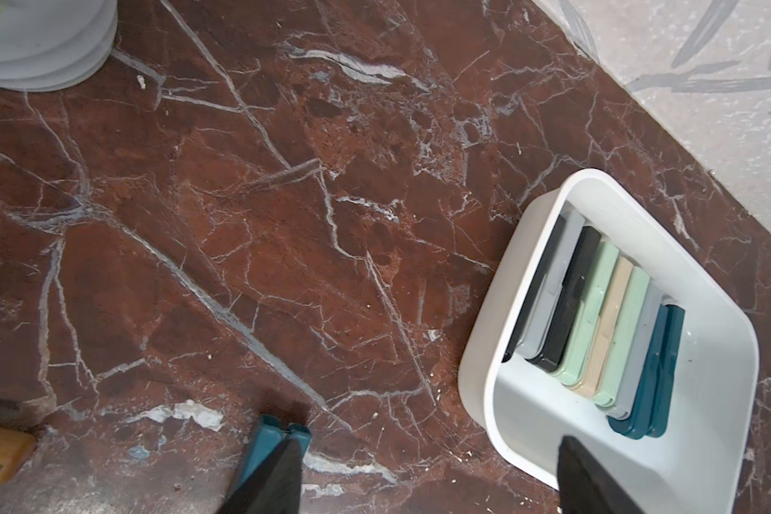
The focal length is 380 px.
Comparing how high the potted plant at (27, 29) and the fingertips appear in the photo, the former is higher.
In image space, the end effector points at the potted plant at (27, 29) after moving up.
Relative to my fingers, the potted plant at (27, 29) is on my left.
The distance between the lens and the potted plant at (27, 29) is 16.2 centimeters.
